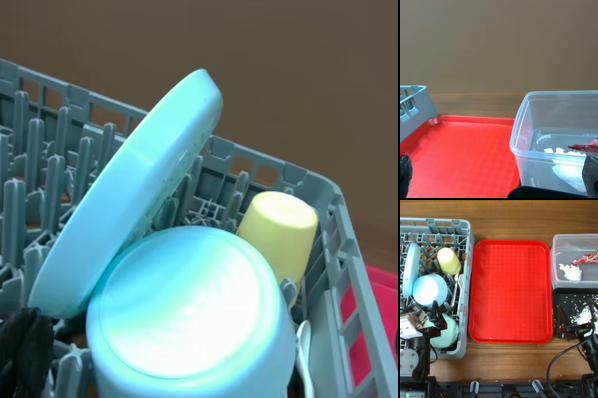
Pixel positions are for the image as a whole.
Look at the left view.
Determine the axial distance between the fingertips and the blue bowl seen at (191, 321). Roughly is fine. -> around 0.06 meters
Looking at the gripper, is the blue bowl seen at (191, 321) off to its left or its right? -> left
